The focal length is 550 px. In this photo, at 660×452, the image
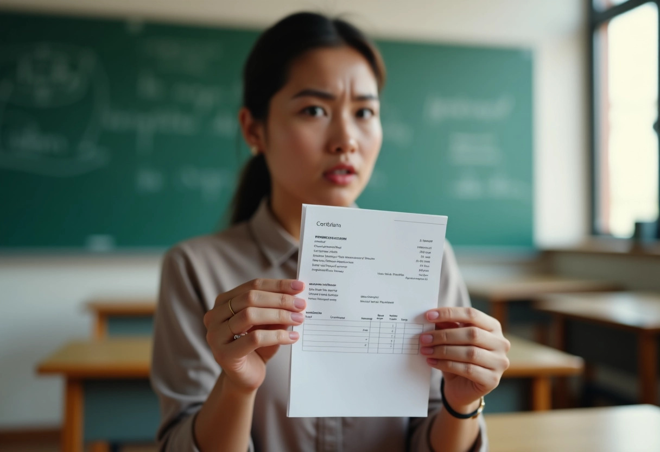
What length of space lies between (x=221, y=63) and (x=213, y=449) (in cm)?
313

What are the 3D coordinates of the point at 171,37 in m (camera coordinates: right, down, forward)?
(-1.02, -1.22, 3.54)

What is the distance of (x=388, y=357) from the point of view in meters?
0.81

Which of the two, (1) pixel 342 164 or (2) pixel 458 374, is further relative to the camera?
(1) pixel 342 164

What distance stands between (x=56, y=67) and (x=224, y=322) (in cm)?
323

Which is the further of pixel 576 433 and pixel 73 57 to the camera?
pixel 73 57

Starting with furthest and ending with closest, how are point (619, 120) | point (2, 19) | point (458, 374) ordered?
point (619, 120) → point (2, 19) → point (458, 374)

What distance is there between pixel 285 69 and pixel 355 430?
2.40ft

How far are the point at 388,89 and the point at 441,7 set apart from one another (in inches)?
27.9

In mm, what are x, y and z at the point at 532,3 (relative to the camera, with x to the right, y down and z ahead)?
(1488, -1632, 4012)

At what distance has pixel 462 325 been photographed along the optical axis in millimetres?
822

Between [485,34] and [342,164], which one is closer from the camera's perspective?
[342,164]

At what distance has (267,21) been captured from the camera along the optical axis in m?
3.66

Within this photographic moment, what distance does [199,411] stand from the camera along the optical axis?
92cm

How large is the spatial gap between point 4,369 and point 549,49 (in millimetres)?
4312

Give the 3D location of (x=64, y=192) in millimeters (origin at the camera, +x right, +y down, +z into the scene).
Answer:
(-1645, -210, 3383)

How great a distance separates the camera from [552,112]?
4.10 metres

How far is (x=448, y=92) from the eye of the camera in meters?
3.91

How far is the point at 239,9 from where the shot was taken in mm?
3621

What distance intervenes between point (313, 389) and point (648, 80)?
3.67 metres

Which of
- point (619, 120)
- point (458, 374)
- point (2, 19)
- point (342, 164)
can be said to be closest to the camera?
point (458, 374)

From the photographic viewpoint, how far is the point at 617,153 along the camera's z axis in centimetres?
392

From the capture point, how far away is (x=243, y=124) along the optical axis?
4.15 ft
